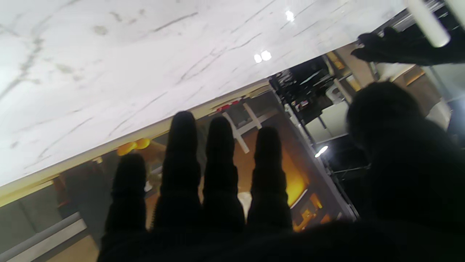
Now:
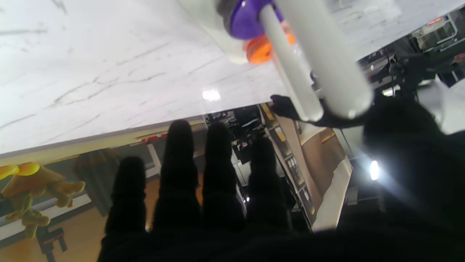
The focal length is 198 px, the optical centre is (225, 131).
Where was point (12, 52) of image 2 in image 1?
[169, 38]
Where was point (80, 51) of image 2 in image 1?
[210, 26]
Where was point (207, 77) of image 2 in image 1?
[294, 29]
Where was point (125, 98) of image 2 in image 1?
[226, 66]
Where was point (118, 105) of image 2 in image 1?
[219, 74]
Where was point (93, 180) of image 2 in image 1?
hidden
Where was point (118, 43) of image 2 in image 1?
[237, 11]
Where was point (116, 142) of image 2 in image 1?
[194, 114]
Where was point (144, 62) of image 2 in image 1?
[250, 25]
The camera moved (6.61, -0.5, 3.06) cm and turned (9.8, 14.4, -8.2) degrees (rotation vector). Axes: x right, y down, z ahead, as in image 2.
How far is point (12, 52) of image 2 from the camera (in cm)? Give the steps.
In image 1: (169, 38)
Lens distortion: too large to triangulate
Depth ≈ 13.1 cm
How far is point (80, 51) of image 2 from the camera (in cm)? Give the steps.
In image 1: (210, 26)
Lens distortion: small
Corrected for the turn = (210, 26) rotated by (-9.8, -14.4, 8.2) degrees = (174, 58)
Parallax in x = 174 − 80 = 94 px
Pixels from centre = 174 − 225 = -51 px
Depth = (focal length × move right − pixels from centre × move ahead) ÷ parallax = (198 × 6.61 − (-51) × 3.06) ÷ 94 = (1308.78 − (-156.06)) ÷ 94 = 1464.84 ÷ 94 = 15.6 cm
